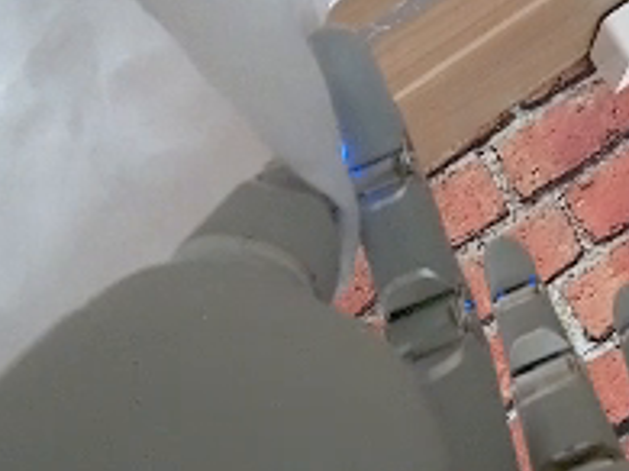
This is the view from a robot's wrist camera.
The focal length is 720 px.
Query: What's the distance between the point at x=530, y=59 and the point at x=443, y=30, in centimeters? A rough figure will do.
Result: 16 centimeters.
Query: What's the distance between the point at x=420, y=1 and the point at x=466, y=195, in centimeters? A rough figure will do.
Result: 28 centimeters.
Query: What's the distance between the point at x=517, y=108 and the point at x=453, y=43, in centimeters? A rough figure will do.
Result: 22 centimeters.
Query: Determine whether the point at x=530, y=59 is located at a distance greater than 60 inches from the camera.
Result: No.
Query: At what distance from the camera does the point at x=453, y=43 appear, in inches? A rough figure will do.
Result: 19 inches.
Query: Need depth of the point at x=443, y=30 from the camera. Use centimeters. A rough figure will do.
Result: 47 centimeters.
